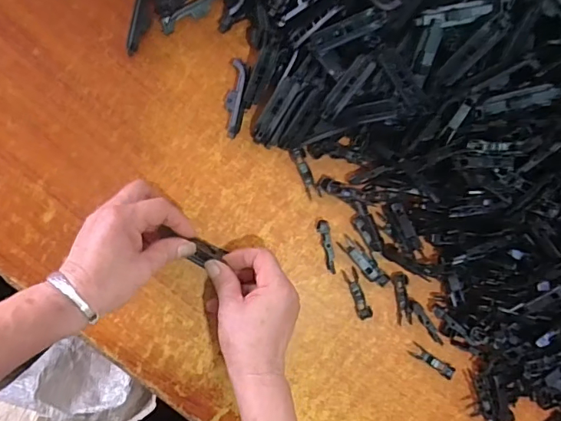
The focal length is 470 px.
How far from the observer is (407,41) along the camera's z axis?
16.53 inches

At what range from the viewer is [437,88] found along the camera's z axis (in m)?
0.43

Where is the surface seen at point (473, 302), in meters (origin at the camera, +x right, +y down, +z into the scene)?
(0.204, 0.098, 0.496)

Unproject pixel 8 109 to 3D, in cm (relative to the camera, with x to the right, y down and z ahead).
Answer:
(-25.5, -9.5, 44.3)

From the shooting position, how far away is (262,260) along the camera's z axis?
1.426 ft

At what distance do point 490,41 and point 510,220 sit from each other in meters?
0.17

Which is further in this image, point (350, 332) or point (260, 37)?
point (350, 332)

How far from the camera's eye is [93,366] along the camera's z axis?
1.840 ft

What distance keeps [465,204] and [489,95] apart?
0.350ft

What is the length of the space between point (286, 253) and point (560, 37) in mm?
327

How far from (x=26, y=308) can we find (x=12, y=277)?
0.14 metres

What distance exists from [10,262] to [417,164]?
1.307 feet

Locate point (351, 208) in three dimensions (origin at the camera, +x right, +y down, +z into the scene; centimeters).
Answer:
(7.4, -0.2, 49.3)

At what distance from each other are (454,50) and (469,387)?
0.35m

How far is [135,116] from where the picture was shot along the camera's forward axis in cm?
46.2

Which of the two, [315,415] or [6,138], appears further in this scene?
[315,415]

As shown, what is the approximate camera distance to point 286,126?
0.46m

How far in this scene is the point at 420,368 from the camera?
0.51 meters

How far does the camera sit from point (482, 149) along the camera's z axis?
1.478 ft

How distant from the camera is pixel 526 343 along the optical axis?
478mm
